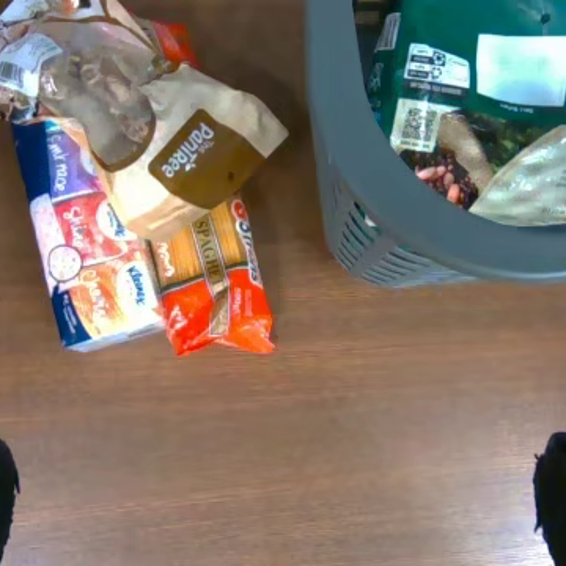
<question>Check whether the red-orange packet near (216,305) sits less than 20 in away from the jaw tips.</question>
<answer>yep</answer>
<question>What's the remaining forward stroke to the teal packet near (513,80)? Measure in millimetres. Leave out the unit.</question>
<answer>294</answer>
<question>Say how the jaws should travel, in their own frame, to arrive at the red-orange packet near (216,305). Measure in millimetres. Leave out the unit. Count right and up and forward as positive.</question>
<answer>[-58, -111, 266]</answer>
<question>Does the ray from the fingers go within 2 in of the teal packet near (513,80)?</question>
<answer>nope</answer>
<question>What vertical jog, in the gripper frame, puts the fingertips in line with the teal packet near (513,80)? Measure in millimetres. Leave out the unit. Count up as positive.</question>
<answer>45</answer>
